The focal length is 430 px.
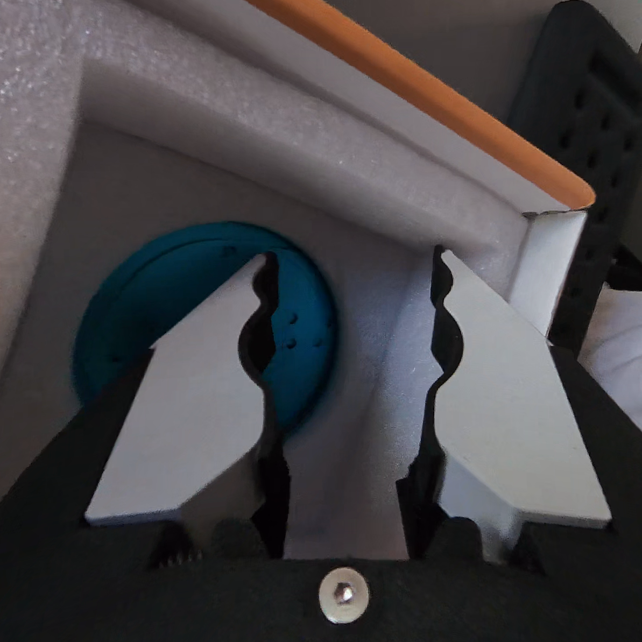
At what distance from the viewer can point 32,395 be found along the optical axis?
0.459 feet

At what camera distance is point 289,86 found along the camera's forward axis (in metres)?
0.096

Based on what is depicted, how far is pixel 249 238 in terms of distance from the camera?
15.8 cm

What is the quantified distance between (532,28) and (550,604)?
25.0cm

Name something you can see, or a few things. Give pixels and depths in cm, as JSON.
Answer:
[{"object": "blue disc", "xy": [154, 297], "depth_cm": 15.0}]

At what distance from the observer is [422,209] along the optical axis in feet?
0.386

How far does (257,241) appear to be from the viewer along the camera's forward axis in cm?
16.0

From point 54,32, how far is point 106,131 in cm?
5.6

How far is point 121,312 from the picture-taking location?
14.7 cm

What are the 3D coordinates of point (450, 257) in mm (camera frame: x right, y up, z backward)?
(37, 19, -120)

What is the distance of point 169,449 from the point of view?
0.076 meters

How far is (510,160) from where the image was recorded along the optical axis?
110 millimetres

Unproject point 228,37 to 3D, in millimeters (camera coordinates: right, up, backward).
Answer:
(-18, 59, -87)
